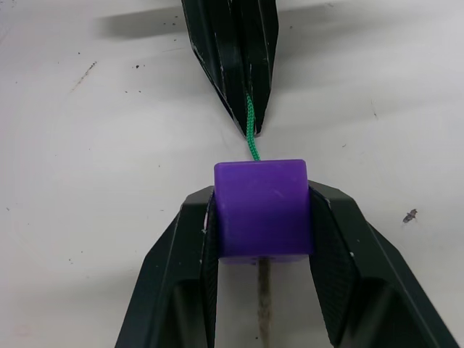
the purple block at column 262, row 210 aperture needed ... 3 centimeters
the purple block at column 262, row 210 observed depth ... 8 centimeters
